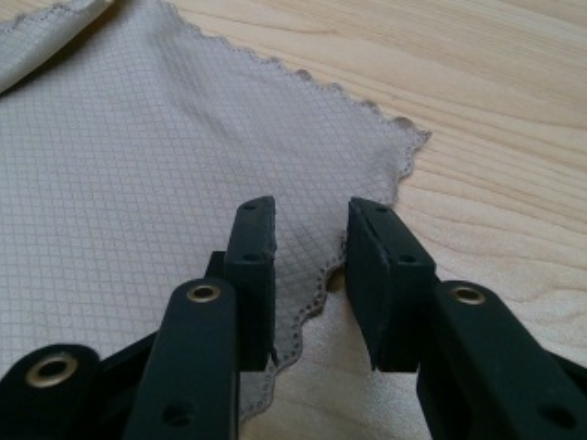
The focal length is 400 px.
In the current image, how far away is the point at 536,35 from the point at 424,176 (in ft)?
0.308

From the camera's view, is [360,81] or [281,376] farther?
[360,81]

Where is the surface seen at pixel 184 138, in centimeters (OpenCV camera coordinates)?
(-3.7, -2.8, 13.4)

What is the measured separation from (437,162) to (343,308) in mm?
65

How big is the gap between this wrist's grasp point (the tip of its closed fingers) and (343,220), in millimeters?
14

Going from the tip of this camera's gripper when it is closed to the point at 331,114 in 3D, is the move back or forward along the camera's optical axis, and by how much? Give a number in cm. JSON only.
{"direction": "forward", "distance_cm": 2.8}

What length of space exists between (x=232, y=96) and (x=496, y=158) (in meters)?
0.094

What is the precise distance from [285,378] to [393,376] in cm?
2.6

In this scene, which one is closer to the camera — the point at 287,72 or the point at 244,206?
the point at 244,206

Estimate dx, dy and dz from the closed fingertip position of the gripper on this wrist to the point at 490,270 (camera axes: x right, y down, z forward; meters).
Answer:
(0.051, 0.008, 0.001)

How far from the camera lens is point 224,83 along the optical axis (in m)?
0.149

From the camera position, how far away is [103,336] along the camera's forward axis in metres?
0.100

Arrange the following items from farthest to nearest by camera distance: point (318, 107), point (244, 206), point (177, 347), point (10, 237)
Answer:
1. point (318, 107)
2. point (10, 237)
3. point (244, 206)
4. point (177, 347)

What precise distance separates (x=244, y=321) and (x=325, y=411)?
0.037 metres

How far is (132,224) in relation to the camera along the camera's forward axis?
0.117 metres

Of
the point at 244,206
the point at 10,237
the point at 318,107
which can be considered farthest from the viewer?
the point at 318,107

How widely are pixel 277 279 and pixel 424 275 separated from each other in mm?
36

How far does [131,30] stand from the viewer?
0.508 ft

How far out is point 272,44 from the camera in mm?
161

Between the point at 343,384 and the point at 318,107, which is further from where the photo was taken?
the point at 318,107

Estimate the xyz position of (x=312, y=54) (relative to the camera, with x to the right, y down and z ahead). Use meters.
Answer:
(0.008, -0.066, 0.158)

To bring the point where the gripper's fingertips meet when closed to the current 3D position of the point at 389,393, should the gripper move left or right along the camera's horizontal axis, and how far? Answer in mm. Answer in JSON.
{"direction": "right", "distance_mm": 19}

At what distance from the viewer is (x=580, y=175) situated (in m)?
0.131

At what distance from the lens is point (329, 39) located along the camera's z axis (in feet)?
0.535

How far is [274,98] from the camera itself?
14.5 cm

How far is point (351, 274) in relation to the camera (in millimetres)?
91

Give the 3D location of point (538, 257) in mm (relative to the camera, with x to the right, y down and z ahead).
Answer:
(70, 11, 116)
